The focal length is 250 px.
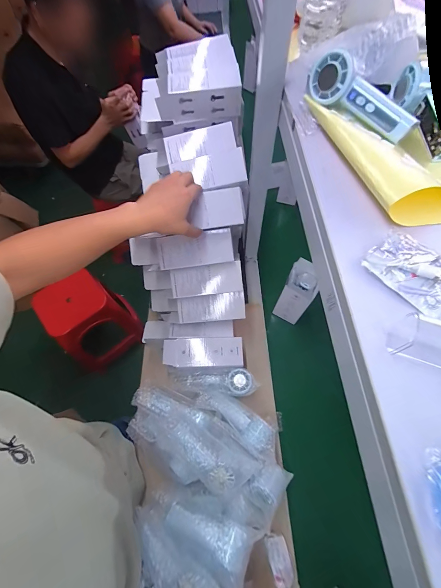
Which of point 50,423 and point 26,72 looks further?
point 26,72

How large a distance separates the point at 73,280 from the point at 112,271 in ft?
2.094

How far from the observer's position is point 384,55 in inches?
14.72

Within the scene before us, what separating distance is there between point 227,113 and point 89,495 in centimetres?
77.2

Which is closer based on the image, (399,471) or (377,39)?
(399,471)

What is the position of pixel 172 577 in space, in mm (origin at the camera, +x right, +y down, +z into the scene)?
(-75, 440, 394)

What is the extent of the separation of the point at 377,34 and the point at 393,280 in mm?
399

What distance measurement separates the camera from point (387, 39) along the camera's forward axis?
0.372m

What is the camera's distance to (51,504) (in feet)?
0.764

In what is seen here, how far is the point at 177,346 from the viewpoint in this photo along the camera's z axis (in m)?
0.631

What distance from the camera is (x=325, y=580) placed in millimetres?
492

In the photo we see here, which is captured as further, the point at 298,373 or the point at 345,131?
the point at 298,373

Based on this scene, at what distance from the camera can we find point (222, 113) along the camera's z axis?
24.54 inches

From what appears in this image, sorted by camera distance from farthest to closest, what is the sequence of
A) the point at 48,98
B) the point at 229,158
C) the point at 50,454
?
1. the point at 48,98
2. the point at 229,158
3. the point at 50,454

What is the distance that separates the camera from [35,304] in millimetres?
1154

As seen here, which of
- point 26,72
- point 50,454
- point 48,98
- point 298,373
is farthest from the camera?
point 48,98

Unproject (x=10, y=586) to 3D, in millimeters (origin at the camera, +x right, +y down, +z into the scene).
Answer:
(-140, 195, 169)

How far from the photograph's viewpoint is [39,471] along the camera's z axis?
235 mm

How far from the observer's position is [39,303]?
115.9cm

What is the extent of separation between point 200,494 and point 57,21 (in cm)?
151.0

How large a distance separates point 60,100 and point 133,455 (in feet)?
4.992

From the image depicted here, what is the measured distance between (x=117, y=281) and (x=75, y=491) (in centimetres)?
169.0

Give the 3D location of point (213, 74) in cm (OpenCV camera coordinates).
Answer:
(-1.6, -49.1, 56.9)
